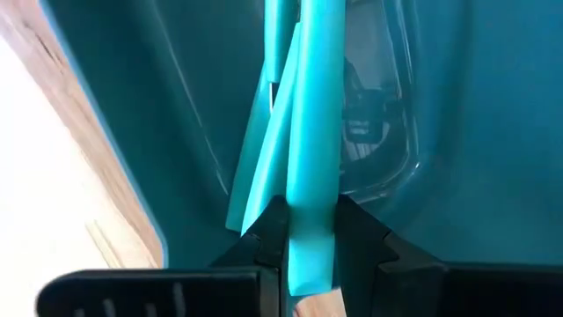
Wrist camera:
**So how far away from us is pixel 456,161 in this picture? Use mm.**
Roughly 157 millimeters

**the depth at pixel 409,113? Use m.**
Roughly 0.150 meters

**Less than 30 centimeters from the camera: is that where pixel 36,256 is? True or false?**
True

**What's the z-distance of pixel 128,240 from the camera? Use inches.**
Roughly 7.0 inches

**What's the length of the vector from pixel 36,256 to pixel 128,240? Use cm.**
Roughly 6.5 centimeters

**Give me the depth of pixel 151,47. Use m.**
Roughly 0.137 meters

